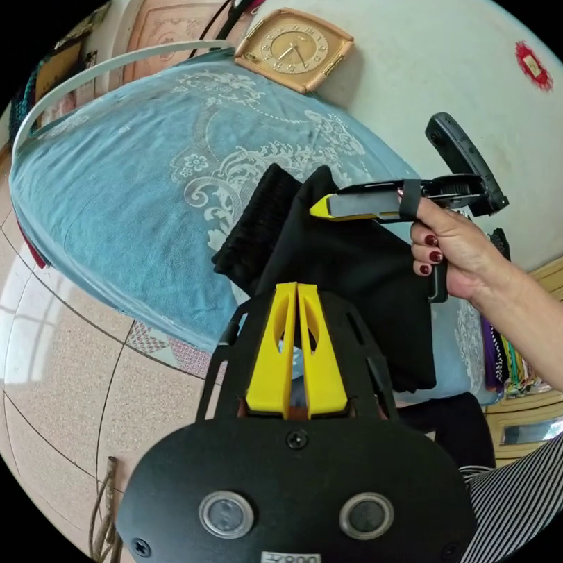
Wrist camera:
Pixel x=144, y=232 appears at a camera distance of 0.265 meters.
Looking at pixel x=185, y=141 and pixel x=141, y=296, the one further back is pixel x=185, y=141.
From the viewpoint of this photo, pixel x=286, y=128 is 0.554 meters away.
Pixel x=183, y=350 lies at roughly 0.884 meters from the camera.
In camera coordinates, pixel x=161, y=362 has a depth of 0.821 meters.
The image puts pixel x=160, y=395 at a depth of 0.761 meters.
